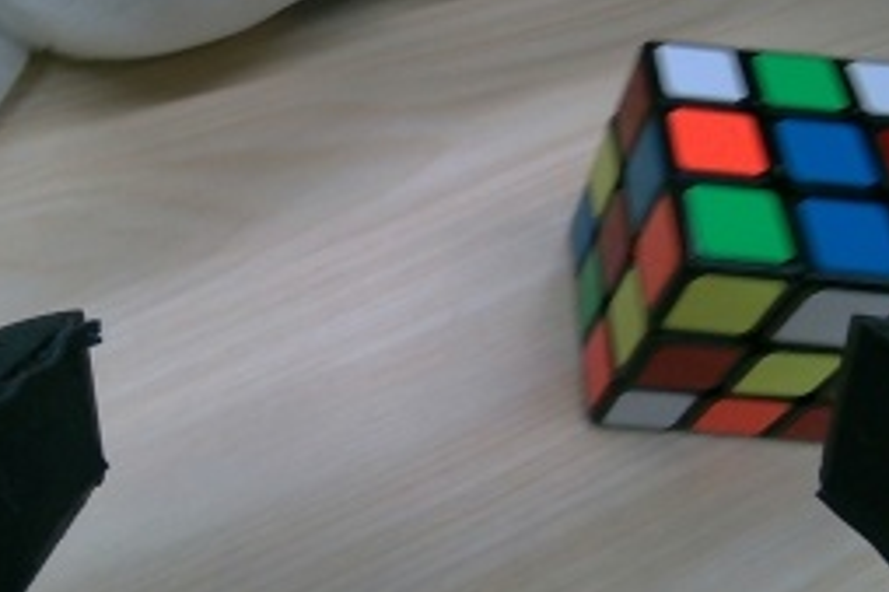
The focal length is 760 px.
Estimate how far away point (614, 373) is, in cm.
14.5
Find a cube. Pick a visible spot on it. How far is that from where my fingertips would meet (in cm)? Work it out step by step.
Where the fingertips would meet: at (456, 352), depth ≈ 11.4 cm
Cube: at (789, 239), depth ≈ 11.5 cm
Ahead = object depth − fingertip depth = 11.5 − 11.4 = 0.1 cm
Right of the fingertips ≈ 5.1 cm
Down from the fingertips ≈ -1.7 cm
Total distance = √(ahead² + right² + down²) = √(0.1² + 5.1² + (-1.7)²) = 5.4 cm
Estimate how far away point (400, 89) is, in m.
0.219
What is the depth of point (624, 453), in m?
0.161
